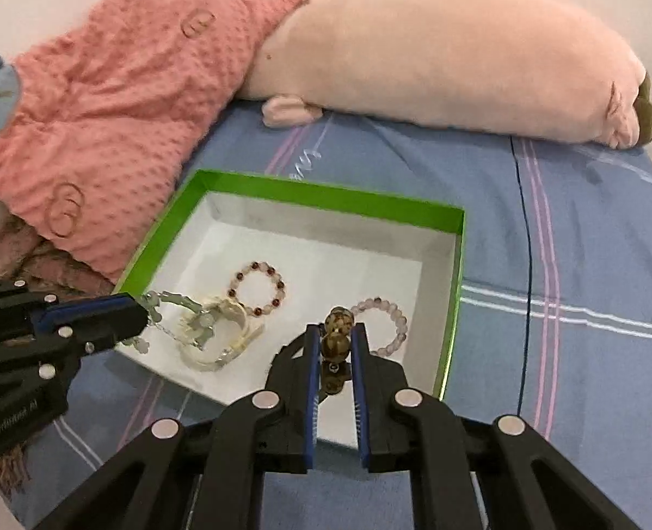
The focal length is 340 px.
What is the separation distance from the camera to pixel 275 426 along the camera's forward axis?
0.256ft

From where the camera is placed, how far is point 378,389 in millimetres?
88

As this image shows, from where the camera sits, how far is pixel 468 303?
29.6cm

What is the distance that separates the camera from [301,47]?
0.406 metres

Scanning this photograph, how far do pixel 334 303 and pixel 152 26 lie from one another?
1.517 feet

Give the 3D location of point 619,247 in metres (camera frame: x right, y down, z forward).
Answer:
(0.367, -0.017, 0.300)

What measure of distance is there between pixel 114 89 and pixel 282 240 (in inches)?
12.03

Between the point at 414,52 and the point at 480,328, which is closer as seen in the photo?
the point at 480,328

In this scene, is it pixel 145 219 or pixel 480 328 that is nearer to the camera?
pixel 480 328

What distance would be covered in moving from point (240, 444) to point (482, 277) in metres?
0.299

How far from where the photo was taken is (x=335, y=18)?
381 millimetres

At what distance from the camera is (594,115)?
31.1 cm

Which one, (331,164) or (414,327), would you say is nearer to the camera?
(414,327)

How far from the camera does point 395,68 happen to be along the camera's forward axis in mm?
368

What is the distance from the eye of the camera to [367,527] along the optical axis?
0.201 metres

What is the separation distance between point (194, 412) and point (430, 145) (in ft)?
1.369

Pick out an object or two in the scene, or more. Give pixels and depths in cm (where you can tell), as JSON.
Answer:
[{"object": "bed", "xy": [588, 276], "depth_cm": 28.9}, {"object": "brown bracelet", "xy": [336, 331]}]

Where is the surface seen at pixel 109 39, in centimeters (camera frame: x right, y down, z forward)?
(-30.6, -30.7, 31.2)
